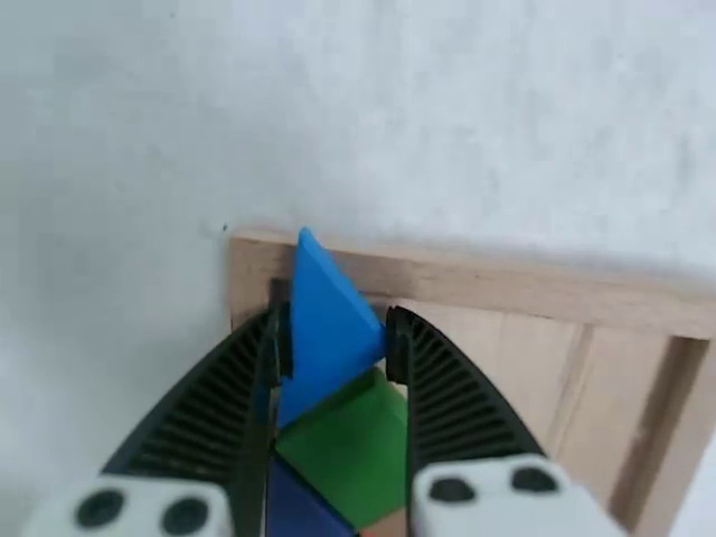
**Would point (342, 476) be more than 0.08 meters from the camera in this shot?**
Yes.

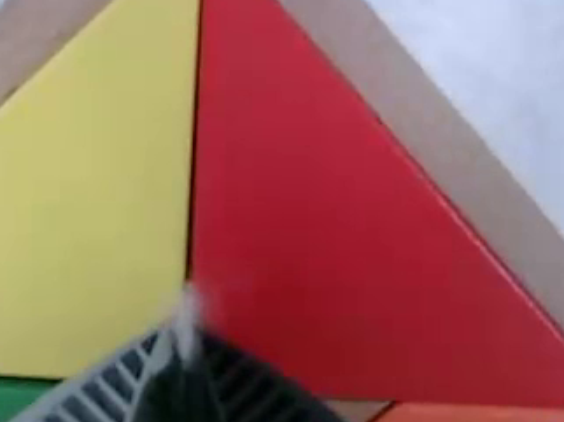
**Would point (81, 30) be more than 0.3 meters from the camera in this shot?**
No.

